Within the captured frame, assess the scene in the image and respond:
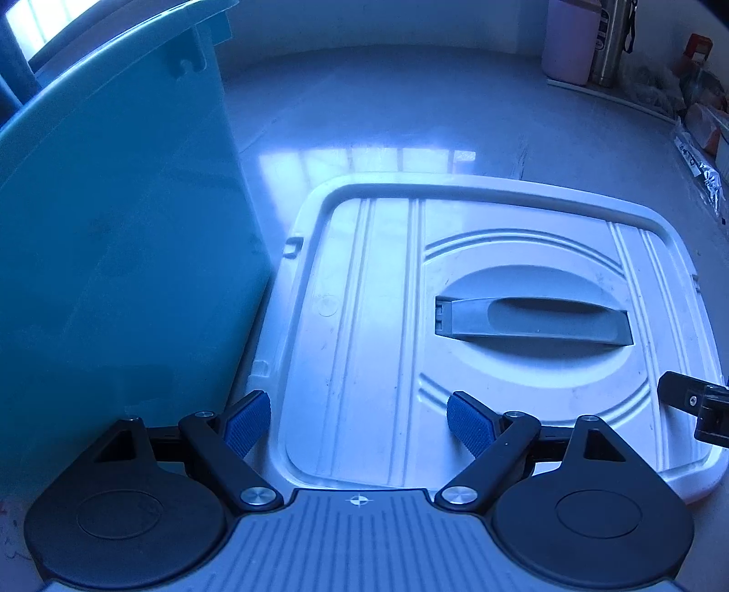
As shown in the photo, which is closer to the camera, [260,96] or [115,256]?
[115,256]

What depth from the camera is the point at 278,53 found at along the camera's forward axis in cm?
51.5

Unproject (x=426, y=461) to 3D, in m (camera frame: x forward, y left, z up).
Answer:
(0.141, -0.028, -0.070)

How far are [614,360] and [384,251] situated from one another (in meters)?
0.156

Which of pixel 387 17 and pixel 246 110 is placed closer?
pixel 246 110

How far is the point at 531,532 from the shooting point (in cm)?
4.4

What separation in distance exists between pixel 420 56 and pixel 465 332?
1.546 feet

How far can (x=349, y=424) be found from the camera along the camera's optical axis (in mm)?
154

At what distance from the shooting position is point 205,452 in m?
0.072

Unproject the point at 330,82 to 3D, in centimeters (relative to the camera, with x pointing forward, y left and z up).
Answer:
(38.1, 4.4, 29.8)

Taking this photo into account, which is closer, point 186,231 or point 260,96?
point 186,231

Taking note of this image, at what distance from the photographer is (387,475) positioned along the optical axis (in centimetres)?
13.8

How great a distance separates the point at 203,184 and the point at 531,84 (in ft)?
1.538

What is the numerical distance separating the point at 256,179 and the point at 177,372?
0.689 feet

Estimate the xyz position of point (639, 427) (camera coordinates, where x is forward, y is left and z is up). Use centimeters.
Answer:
(13.5, -15.4, -6.8)

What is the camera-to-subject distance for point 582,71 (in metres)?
0.354

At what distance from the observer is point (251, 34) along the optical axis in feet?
1.571

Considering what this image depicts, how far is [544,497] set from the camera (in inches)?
2.04

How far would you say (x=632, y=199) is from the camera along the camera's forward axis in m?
0.241

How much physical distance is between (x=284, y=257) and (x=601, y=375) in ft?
0.658

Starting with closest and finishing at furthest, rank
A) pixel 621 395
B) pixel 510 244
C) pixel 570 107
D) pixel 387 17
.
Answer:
pixel 621 395
pixel 510 244
pixel 570 107
pixel 387 17

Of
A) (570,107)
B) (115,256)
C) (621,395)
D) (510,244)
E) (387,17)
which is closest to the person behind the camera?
(115,256)

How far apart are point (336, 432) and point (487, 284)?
0.383ft
